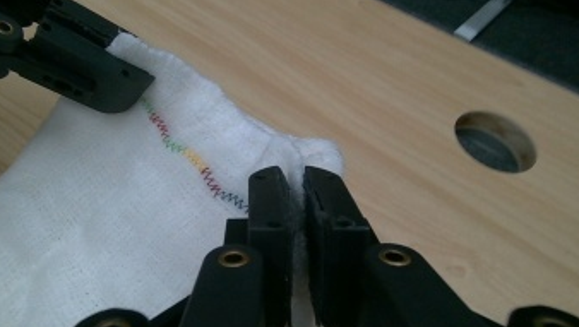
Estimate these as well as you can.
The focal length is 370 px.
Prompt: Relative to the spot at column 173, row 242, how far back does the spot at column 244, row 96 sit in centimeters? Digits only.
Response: 11.1

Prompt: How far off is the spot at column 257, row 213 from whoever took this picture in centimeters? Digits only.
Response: 7.8

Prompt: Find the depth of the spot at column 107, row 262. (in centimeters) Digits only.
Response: 12.7

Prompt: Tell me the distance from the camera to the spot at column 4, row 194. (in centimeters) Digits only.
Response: 15.2

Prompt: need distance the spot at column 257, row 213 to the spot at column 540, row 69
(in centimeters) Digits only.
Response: 164.0

